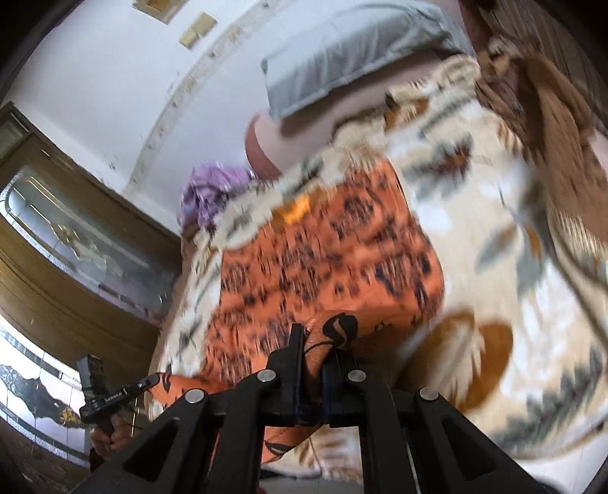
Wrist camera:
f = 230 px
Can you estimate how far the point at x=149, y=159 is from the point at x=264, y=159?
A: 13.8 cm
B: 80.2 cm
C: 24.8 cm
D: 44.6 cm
B: 80.2 cm
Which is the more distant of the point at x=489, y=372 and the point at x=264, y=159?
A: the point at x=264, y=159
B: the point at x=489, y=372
A: the point at x=264, y=159
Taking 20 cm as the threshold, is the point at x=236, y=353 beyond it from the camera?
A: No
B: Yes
B: Yes
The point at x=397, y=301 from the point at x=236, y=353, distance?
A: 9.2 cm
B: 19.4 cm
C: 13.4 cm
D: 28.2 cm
D: 28.2 cm
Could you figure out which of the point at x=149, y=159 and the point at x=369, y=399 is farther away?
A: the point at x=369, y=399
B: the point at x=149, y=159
B: the point at x=149, y=159
